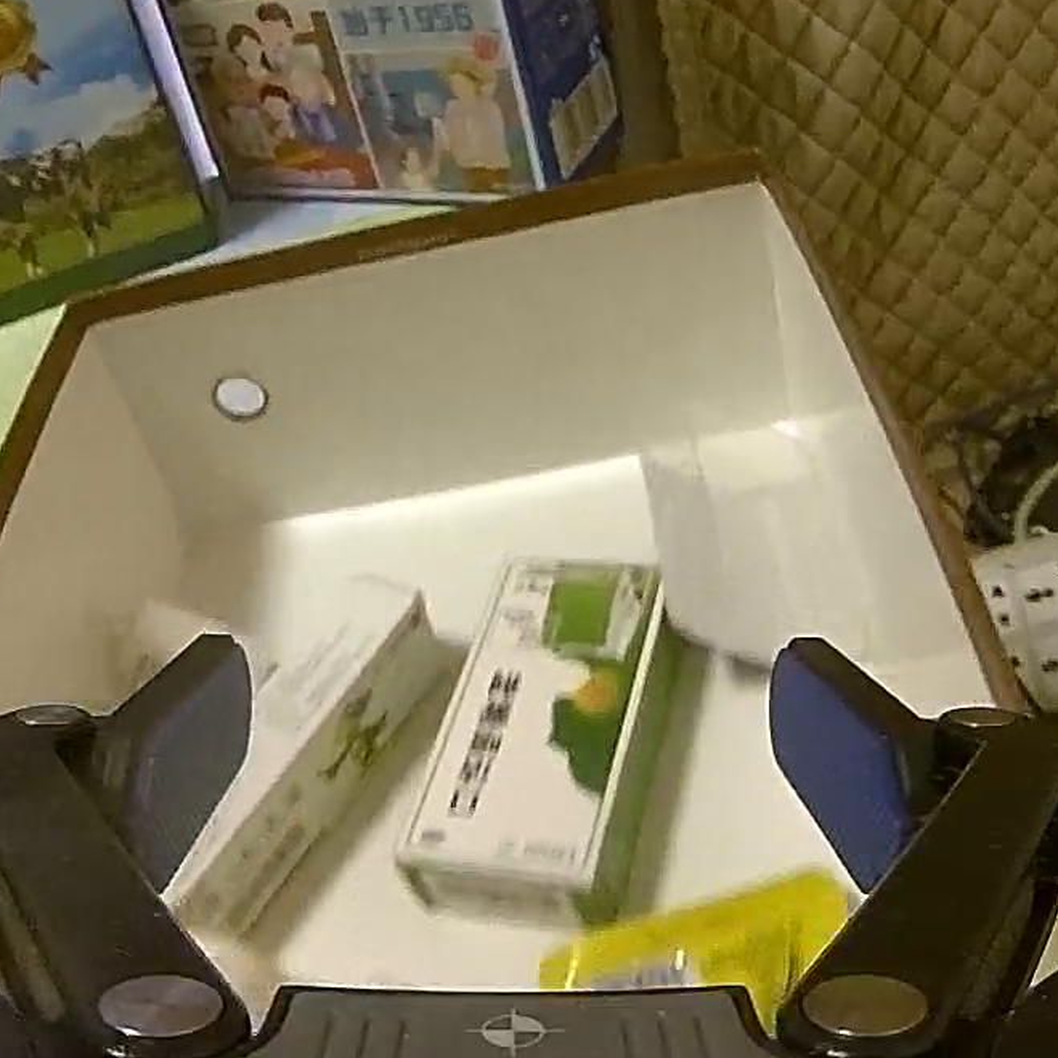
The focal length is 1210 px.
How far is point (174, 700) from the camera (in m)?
0.11
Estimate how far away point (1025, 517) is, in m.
0.75
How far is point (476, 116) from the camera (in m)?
0.60
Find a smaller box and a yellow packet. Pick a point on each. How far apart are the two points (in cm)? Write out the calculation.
Smaller box: pixel (527, 816), depth ≈ 30.5 cm
Yellow packet: pixel (750, 938), depth ≈ 27.8 cm
Gap across the image ≈ 6.2 cm
Depth gap = 30.5 − 27.8 = 2.7 cm
Straight-line distance = √(gap across the image² + depth gap²) = √(6.2² + 2.7²) = 6.8 cm
